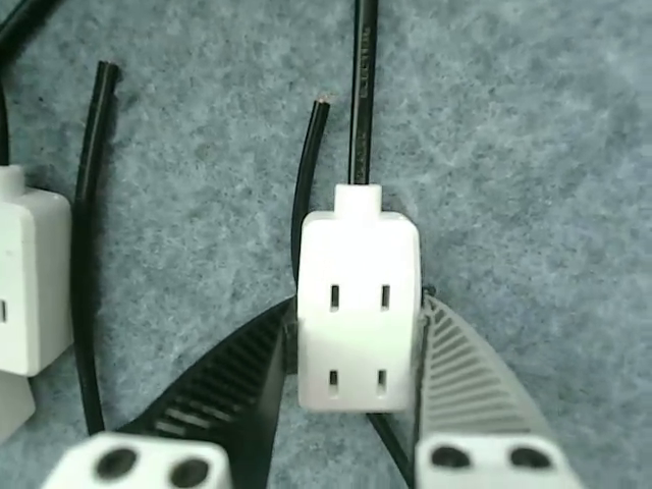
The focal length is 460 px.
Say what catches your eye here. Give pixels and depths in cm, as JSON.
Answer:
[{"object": "carpet", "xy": [530, 153], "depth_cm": 11.5}, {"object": "socket", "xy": [357, 255], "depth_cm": 11.1}]

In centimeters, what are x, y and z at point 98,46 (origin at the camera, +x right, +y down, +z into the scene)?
(-5.8, -5.0, 11.8)

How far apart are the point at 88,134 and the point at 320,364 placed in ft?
0.28

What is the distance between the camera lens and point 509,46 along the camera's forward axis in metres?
0.11

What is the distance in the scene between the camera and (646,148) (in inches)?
4.40

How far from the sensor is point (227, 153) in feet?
0.40

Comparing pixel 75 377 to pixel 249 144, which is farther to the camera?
pixel 75 377

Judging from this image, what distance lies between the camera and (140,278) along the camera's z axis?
135 millimetres

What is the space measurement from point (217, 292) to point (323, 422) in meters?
0.05

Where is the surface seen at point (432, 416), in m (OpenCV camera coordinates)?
(0.020, 0.031, 0.084)

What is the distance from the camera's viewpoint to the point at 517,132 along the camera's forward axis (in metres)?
0.11

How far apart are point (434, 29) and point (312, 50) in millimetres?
29

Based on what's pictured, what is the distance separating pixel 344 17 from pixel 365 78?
0.59 inches

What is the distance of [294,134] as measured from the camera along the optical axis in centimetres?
11.9

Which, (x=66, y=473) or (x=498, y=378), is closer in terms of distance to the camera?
(x=66, y=473)

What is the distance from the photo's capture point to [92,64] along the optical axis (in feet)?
0.39

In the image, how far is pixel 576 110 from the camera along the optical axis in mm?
111

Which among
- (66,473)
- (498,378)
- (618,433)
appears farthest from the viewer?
(618,433)
